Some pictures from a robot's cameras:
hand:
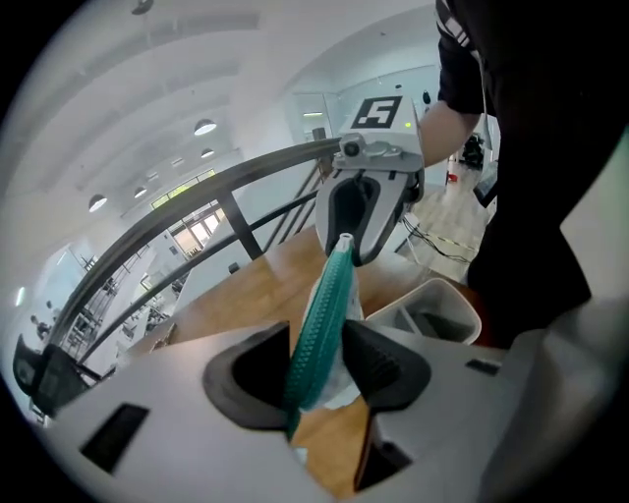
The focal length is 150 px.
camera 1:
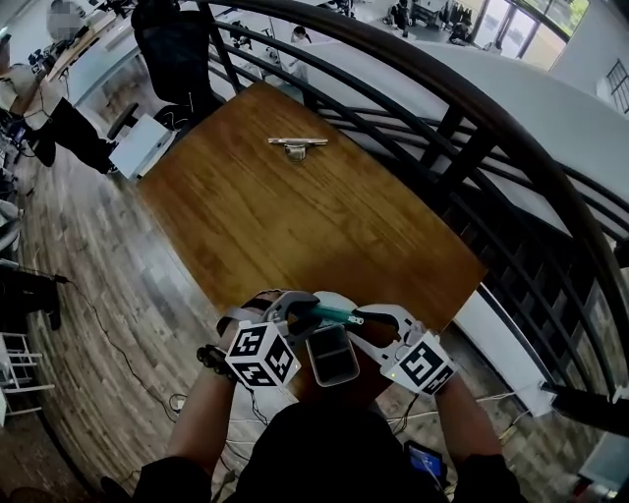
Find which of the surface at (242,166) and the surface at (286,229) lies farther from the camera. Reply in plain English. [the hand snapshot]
the surface at (286,229)
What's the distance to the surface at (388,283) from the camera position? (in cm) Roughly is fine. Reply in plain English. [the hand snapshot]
The surface at (388,283) sits about 29 cm away.
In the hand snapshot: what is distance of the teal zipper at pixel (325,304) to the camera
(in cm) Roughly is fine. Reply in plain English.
About 9 cm.
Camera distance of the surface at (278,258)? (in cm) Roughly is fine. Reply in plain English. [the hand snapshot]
44 cm.
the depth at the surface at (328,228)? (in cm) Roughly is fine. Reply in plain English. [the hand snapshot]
Roughly 14 cm from the viewpoint.
